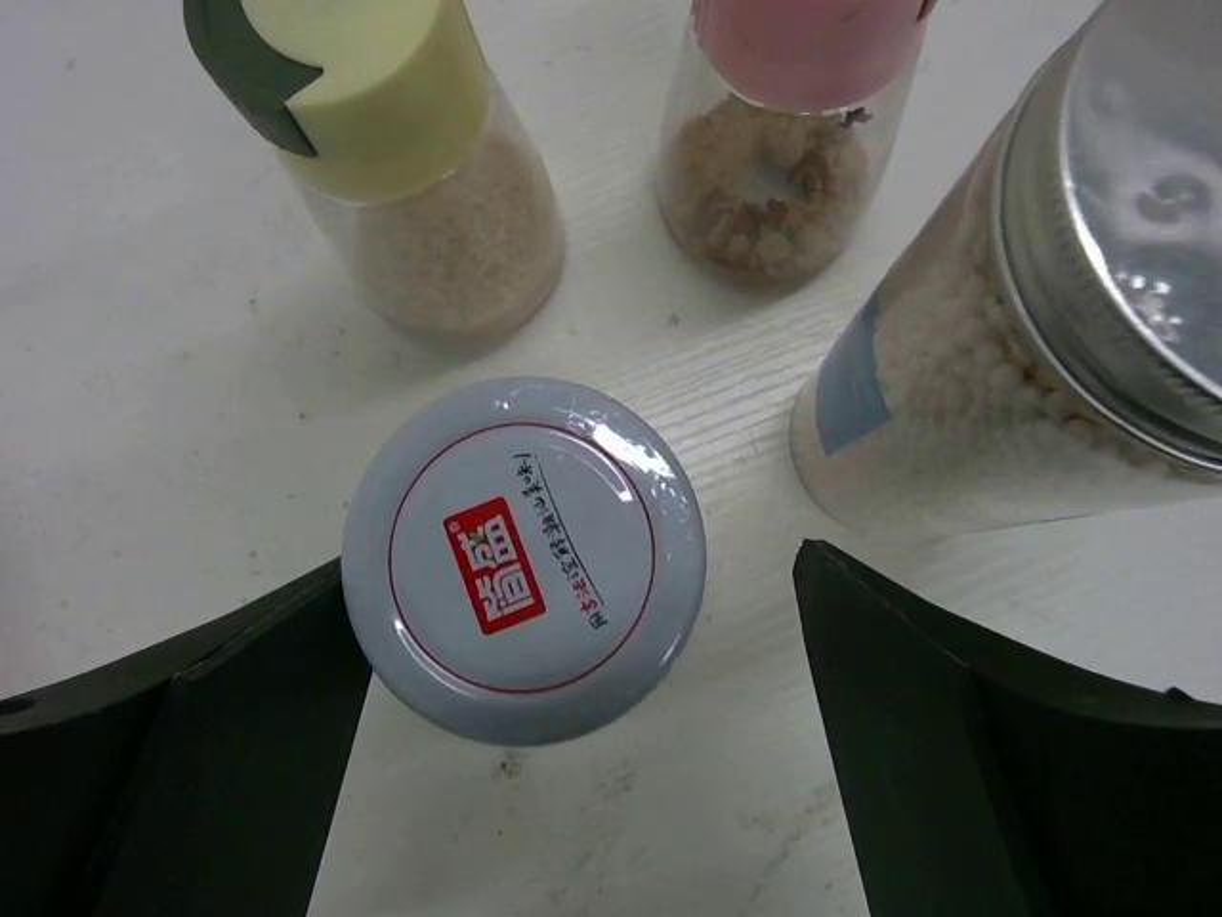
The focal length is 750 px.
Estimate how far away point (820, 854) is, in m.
0.201
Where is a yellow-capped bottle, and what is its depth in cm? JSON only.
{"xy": [375, 96], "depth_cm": 12.6}
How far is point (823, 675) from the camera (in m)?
0.131
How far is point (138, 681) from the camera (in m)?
0.083
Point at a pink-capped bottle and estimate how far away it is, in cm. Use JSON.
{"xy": [791, 86], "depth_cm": 14.4}
